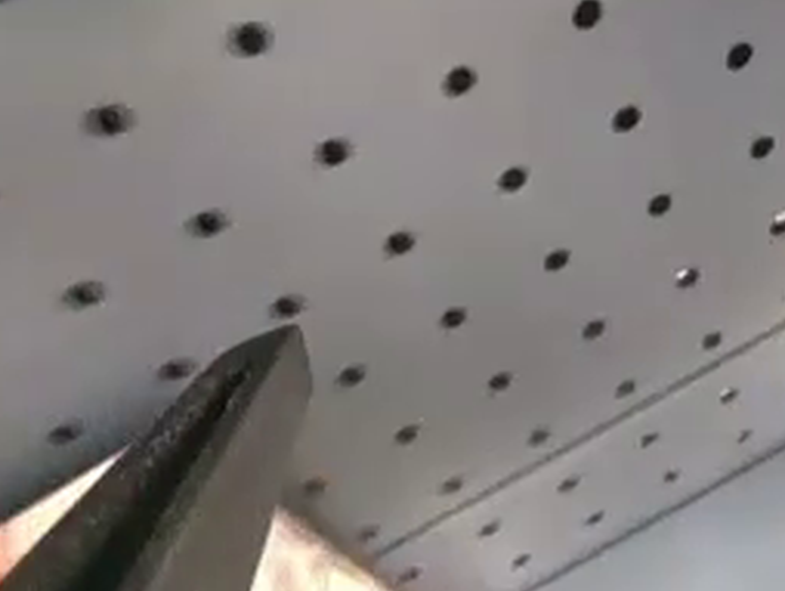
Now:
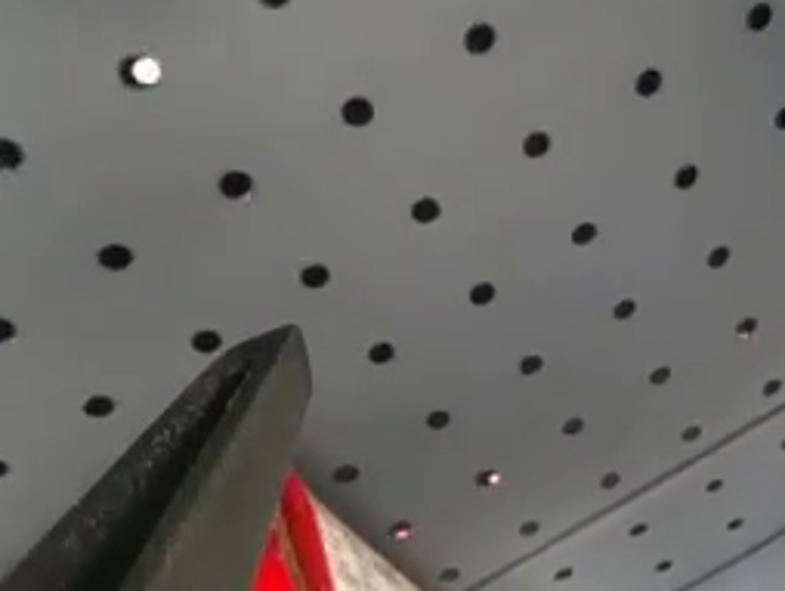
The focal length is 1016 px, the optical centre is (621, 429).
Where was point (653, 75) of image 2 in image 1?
[593, 5]
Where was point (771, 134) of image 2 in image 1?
[721, 74]
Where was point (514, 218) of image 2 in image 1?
[436, 161]
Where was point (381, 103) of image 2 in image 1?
[282, 30]
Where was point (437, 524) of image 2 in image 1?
[354, 482]
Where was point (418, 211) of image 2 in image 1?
[327, 153]
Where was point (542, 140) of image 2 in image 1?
[468, 76]
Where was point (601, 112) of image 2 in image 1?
[534, 46]
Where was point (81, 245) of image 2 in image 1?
out of view
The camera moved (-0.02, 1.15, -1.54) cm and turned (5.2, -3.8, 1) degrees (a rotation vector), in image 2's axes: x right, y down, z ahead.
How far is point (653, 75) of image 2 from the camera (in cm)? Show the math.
Match in image 1: (593, 5)
Lens distortion: small
With the camera's turn undone = (593, 5) rotated by (-5.2, 3.8, -1) degrees = (654, 110)
Shift in y = 110 - 75 = 35 px
Pixels from centre = 110 - 429 = -319 px
Depth = (focal length * move down - pixels from centre * move ahead) / shift = (1016 * 1.15 - (-319) * (-1.54)) / 35 = (1168.4 - 491.26) / 35 = 677.14 / 35 = 19.3 cm
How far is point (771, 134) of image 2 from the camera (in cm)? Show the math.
Match in image 1: (721, 74)
Lens distortion: small
With the camera's turn undone = (721, 74) rotated by (-5.2, 3.8, -1) degrees = (781, 170)
Shift in y = 170 - 134 = 36 px
Pixels from centre = 170 - 429 = -259 px
Depth = (focal length * move down - pixels from centre * move ahead) / shift = (1016 * 1.15 - (-259) * (-1.54)) / 36 = (1168.4 - 398.86) / 36 = 769.54 / 36 = 21.4 cm
